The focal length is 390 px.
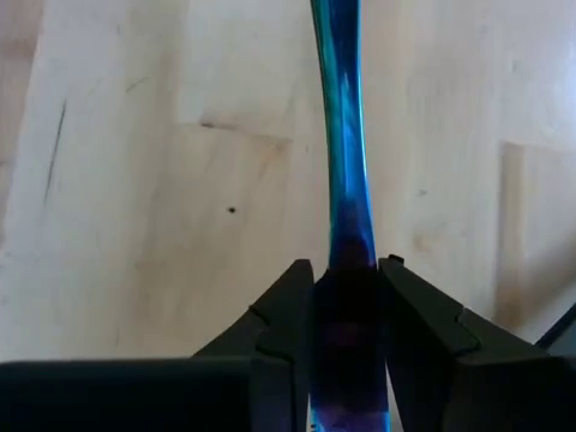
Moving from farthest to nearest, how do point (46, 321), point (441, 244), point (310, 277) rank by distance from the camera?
point (441, 244), point (46, 321), point (310, 277)

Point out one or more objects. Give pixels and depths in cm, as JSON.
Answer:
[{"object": "blue utensil", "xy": [342, 144], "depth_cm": 10.4}]

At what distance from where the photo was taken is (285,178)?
14.3 cm

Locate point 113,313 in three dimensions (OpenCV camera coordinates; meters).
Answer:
(-0.057, 0.032, 0.131)

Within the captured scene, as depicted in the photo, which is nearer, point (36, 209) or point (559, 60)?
point (36, 209)

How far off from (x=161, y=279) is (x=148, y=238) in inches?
0.57

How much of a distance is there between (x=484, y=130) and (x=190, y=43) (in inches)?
4.74

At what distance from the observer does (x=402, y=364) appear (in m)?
0.079

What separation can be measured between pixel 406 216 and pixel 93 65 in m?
0.124

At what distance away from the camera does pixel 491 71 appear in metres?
0.159

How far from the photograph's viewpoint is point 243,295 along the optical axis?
0.450 feet

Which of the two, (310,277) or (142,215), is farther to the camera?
(142,215)

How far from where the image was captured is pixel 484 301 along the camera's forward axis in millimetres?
149

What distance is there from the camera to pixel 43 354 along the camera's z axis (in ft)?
0.418

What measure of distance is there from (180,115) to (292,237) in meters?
0.058

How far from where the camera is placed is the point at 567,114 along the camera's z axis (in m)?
0.163

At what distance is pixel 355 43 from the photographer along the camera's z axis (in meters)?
0.109

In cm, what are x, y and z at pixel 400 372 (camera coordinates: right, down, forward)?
(2.4, 3.3, 8.2)
